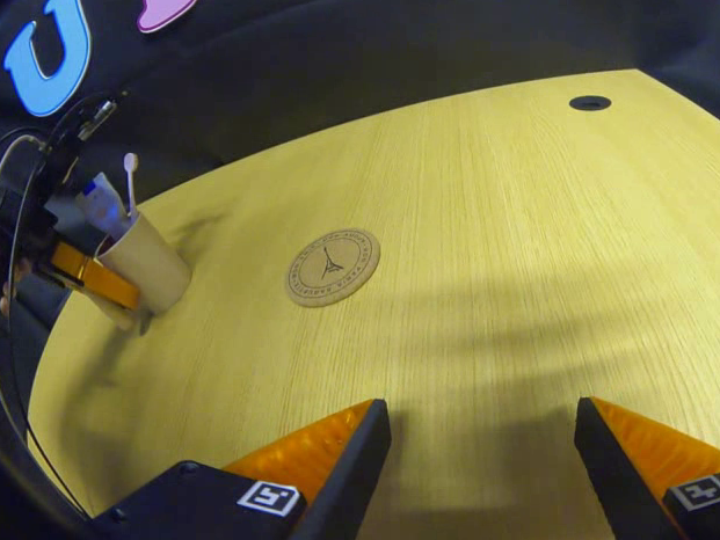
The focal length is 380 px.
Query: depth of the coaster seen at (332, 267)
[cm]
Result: 33.4 cm, roughly.
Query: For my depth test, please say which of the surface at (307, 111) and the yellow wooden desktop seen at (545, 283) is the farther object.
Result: The surface at (307, 111), I'd say.
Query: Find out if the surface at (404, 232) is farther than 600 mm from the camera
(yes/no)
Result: no
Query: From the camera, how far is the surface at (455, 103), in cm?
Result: Approximately 49.5 cm.
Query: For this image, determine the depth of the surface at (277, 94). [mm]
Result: The surface at (277, 94) sits about 535 mm away.
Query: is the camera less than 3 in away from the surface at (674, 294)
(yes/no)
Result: no
